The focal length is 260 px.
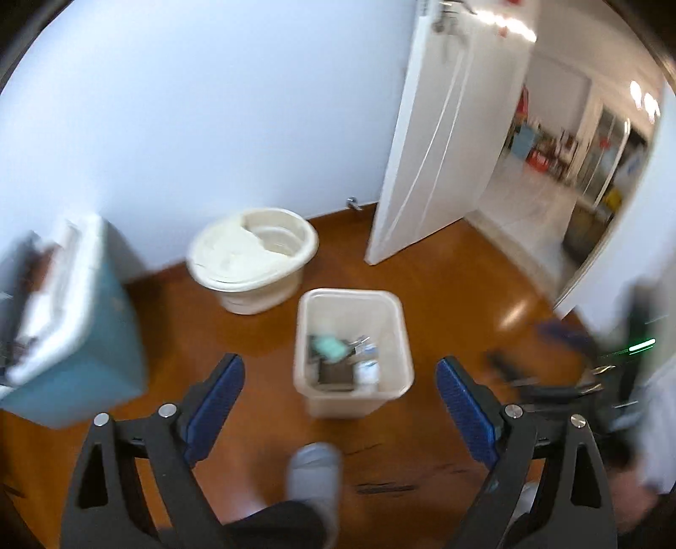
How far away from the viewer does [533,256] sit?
122.9cm

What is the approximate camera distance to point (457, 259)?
109.5 cm

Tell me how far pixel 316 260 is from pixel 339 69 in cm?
70.6

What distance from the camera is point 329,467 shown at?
0.505 m

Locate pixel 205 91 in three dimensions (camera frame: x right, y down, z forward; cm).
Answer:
(-34.7, -50.8, 47.6)

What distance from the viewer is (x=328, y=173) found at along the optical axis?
929 mm

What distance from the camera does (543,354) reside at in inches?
31.43

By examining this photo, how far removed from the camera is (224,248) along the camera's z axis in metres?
0.712

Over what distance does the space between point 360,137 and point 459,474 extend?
1.170m

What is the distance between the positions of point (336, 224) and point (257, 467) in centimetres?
97.0

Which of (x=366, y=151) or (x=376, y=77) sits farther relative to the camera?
(x=366, y=151)

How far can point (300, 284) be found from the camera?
0.908 m

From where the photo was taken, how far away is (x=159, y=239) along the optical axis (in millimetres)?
705

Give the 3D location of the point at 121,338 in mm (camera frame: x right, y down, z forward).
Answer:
(-560, 139, 490)

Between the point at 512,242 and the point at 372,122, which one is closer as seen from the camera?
the point at 372,122

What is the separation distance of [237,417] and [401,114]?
0.928 metres

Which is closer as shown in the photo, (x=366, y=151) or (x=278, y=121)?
(x=278, y=121)

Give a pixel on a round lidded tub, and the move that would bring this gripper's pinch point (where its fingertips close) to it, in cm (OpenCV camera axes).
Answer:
(252, 259), offset (-23.4, -10.6, 56.2)

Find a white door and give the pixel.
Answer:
(427,139)

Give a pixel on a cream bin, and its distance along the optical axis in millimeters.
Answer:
(353, 351), 658 millimeters
